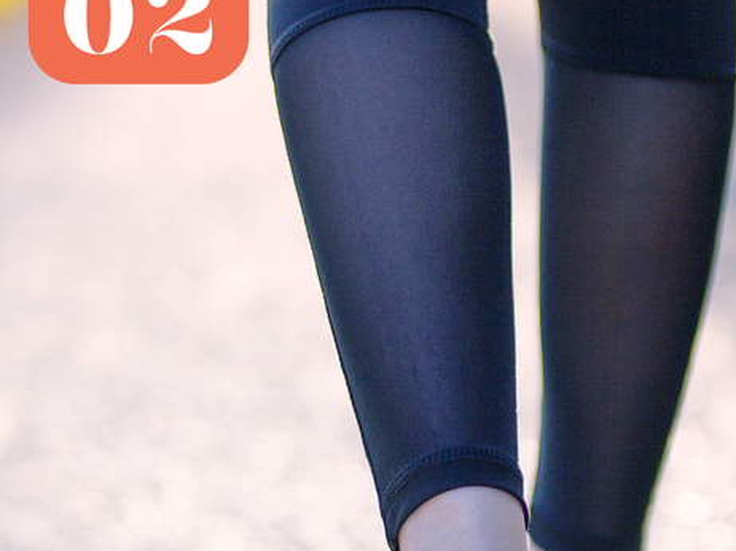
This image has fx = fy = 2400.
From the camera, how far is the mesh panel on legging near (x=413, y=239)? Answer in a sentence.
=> From the viewpoint of this photo, the mesh panel on legging near (x=413, y=239) is 1112 mm away.
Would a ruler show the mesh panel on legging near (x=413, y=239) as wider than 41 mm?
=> yes
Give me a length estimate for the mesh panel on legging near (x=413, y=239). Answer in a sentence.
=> Along its longest axis, the mesh panel on legging near (x=413, y=239) measures 223 mm.
